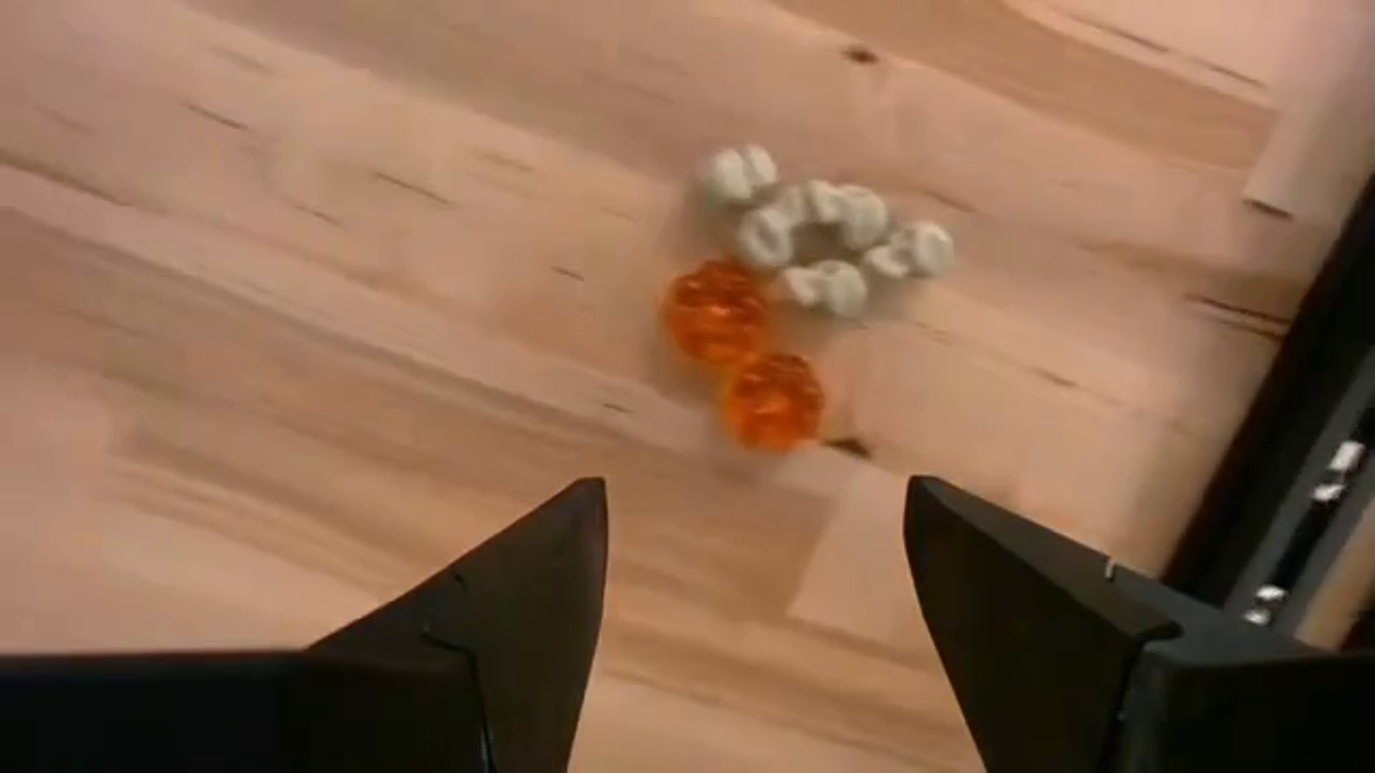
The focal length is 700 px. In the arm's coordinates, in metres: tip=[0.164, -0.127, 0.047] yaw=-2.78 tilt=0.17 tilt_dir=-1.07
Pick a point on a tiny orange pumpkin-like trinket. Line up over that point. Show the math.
Tiny orange pumpkin-like trinket: pixel (770, 396)
Spot straight below the gripper: (753, 427)
Gap right in the image: about 0.004 m
Gap up in the image: about 0.008 m
Image right, in the arm's axes = (cos(yaw), sin(yaw)) = (cos(-2.78), sin(-2.78)) = (-0.935, -0.354)
Image up, in the arm's axes = (-sin(yaw), cos(yaw)) = (0.354, -0.935)
Move = gap right * image right + gap up * image up = 0.004 * (-0.935, -0.354) + 0.008 * (0.354, -0.935) = (-0.001, -0.009) m
New position = tip + move = (0.164, -0.127) + (-0.001, -0.009) = (0.163, -0.136) m
Distance to move = sqrt((-0.001)^2 + (-0.009)^2) = 0.009 m
Lined up before the move (within 0.02 m)? 0.009 < 0.02, so yes
